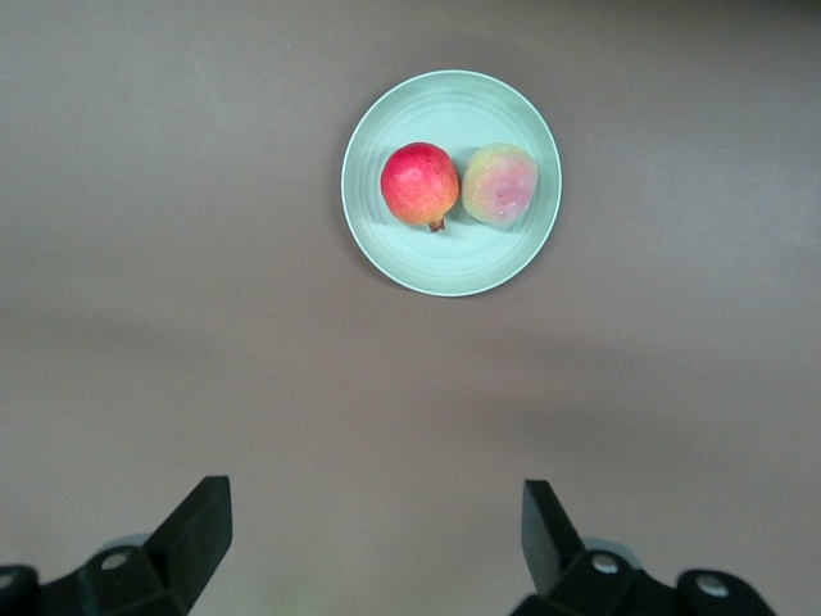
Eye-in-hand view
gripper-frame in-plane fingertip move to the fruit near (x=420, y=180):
Right: 1.9 centimeters, up: 14.4 centimeters
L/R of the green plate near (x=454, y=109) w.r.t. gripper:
Right
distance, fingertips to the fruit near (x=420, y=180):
34.1 centimeters
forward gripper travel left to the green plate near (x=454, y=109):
37.4 centimeters
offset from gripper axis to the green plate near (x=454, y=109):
Right: 5.6 centimeters, up: 22.4 centimeters
